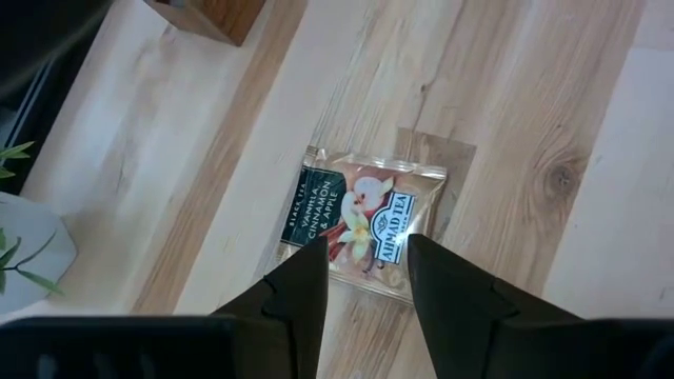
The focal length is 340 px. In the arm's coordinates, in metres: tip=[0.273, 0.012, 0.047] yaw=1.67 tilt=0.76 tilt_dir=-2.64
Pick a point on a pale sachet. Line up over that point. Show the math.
Pale sachet: pixel (362, 219)
Spot straight below the gripper: (401, 268)
Error right in the picture ~ -0.017 m
Error up in the picture ~ 0.024 m
Picture right, in the arm's axes = (cos(yaw), sin(yaw)) = (cos(1.67), sin(1.67)) = (-0.099, 0.995)
Picture up, in the arm's axes = (-sin(yaw), cos(yaw)) = (-0.995, -0.099)
Move = error right * picture right + error up * picture up = -0.017 * (-0.099, 0.995) + 0.024 * (-0.995, -0.099) = (-0.022, -0.019) m
New position = tip + move = (0.273, 0.012) + (-0.022, -0.019) = (0.251, -0.007) m
Distance to move = sqrt((-0.022)**2 + (-0.019)**2) = 0.029 m
Already lined up (within 0.02 m)? 0.029 >= 0.02, so no
